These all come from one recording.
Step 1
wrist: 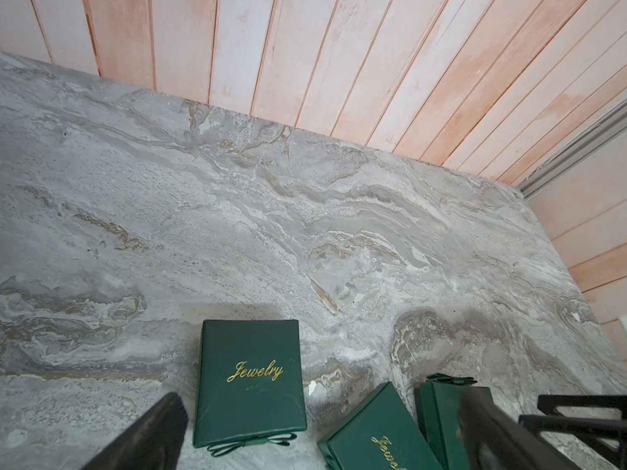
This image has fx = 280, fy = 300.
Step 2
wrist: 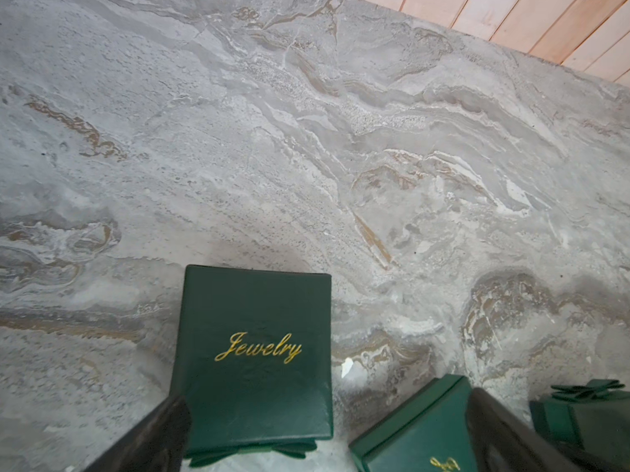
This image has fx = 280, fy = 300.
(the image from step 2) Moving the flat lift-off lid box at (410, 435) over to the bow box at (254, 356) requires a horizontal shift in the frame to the left.
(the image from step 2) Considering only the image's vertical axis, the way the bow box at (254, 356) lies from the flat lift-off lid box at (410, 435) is up.
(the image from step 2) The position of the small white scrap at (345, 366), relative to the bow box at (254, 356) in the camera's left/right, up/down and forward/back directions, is 5.2 cm right, 2.5 cm down and 4.8 cm forward.
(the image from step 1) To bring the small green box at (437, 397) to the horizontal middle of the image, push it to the left.
